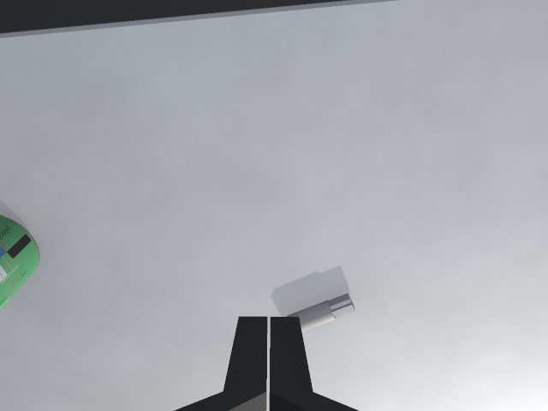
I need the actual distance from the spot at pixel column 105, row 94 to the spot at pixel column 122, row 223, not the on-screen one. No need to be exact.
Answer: Around 0.08 m
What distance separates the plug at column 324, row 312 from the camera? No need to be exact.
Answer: Around 0.28 m
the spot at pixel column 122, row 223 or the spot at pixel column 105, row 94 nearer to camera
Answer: The spot at pixel column 105, row 94
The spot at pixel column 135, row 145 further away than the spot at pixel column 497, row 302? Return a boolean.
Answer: False
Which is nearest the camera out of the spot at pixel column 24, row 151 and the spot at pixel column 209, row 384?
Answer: The spot at pixel column 24, row 151
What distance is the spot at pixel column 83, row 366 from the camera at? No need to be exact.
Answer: Around 0.32 m
